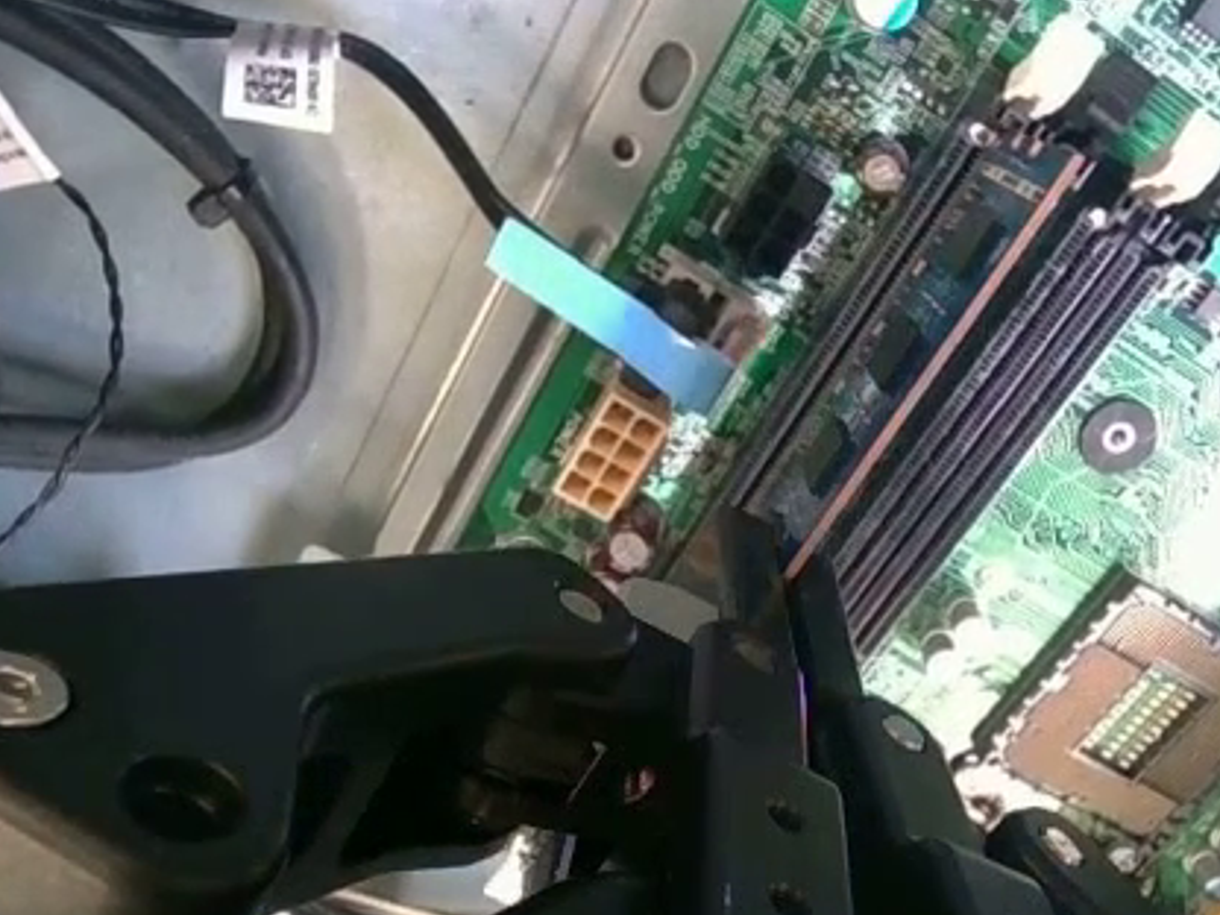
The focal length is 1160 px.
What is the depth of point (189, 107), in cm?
16.1
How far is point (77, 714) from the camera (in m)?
0.070
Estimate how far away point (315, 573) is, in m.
0.094
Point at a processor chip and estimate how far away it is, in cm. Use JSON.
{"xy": [1151, 699], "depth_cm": 20.3}
